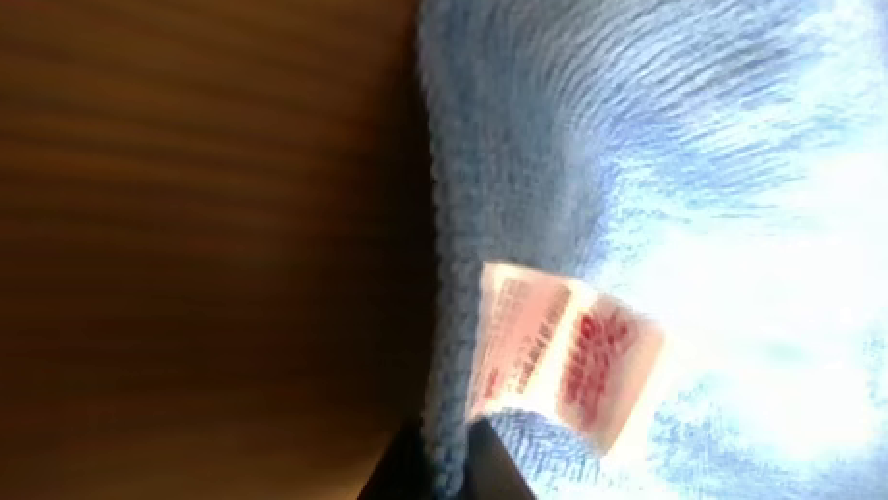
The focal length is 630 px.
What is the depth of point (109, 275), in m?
0.070
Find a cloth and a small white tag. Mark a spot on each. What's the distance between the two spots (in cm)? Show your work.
Cloth: pixel (732, 51), depth ≈ 11.8 cm
Small white tag: pixel (570, 348), depth ≈ 11.6 cm
Gap in the image plane ≈ 6.4 cm
Depth gap = 11.8 - 11.6 = 0.2 cm
Straight-line distance = sqrt(gap in the image plane^2 + depth gap^2) = sqrt(6.4^2 + 0.2^2) = 6.4 cm
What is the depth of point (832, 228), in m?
0.145
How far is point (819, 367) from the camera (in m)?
0.155
